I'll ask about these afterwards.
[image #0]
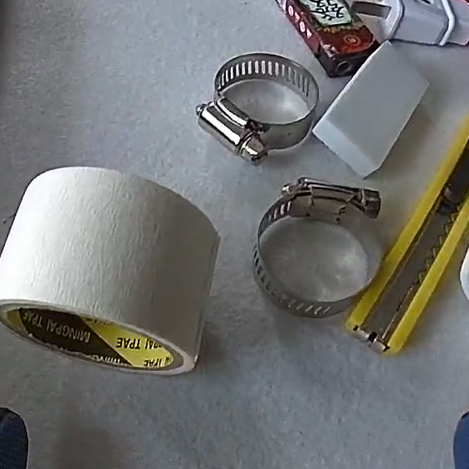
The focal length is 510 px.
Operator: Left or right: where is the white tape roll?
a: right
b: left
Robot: b: left
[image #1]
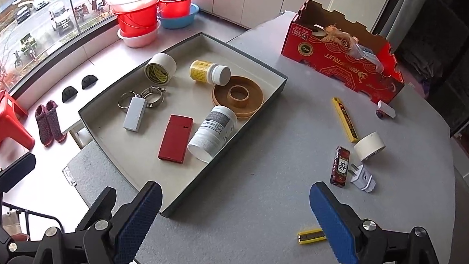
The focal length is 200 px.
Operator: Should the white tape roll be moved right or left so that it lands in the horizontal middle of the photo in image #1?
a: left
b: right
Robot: a: left
